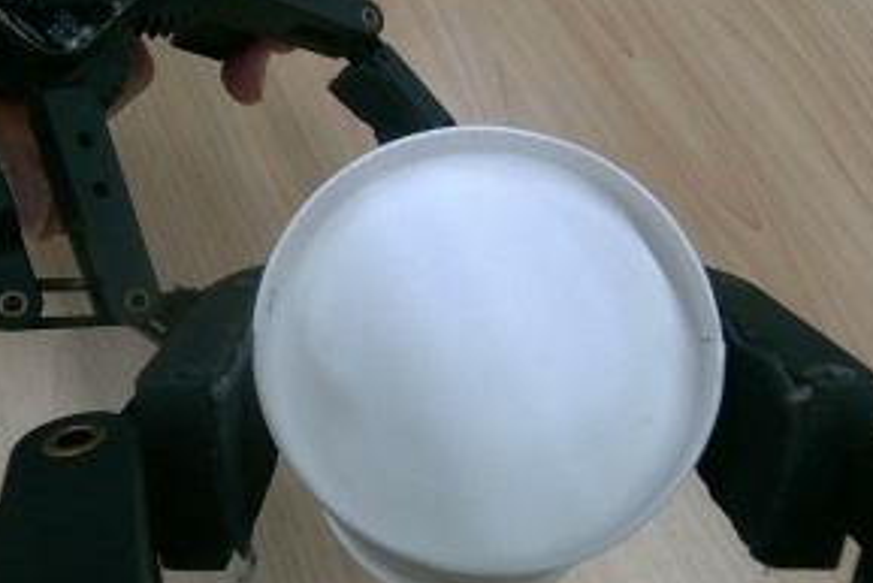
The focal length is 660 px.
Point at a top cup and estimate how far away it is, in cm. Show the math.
Location: (490, 351)
Edge pixels: (359, 159), (614, 541)
Span in pixels = sqrt((614 - 359)^2 + (541 - 159)^2) = 459 px
Physical span ≈ 5.4 cm
Depth = focal length * physical span / span in pixels = 660 * 5.4 / 459 = 7.8 cm
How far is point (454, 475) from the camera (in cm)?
7.2
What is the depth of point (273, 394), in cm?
7.5
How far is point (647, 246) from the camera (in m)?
0.084
